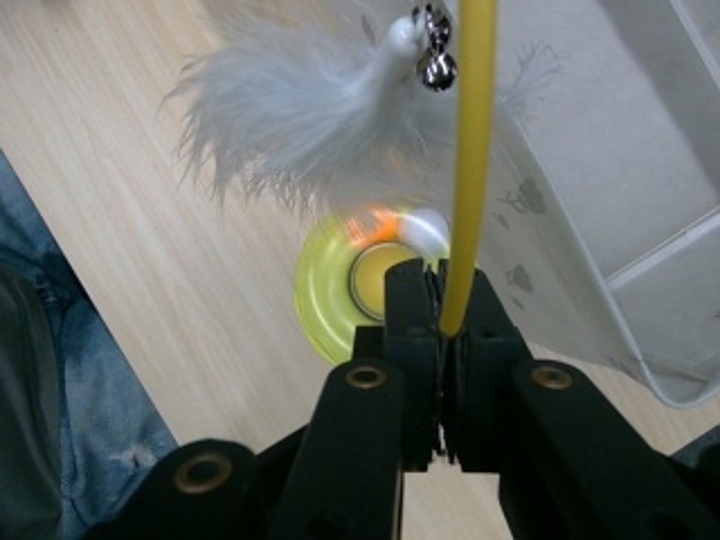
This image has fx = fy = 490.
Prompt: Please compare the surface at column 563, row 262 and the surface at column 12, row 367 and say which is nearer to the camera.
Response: the surface at column 563, row 262

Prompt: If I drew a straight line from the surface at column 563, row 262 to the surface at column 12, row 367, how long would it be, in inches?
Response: roughly 16.0 in

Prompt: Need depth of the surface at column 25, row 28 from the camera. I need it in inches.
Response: roughly 16.0 in

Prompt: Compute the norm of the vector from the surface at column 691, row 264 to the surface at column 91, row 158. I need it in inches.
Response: roughly 18.9 in

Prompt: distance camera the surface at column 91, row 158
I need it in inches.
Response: roughly 16.0 in

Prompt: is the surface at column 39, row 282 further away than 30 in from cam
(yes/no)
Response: no

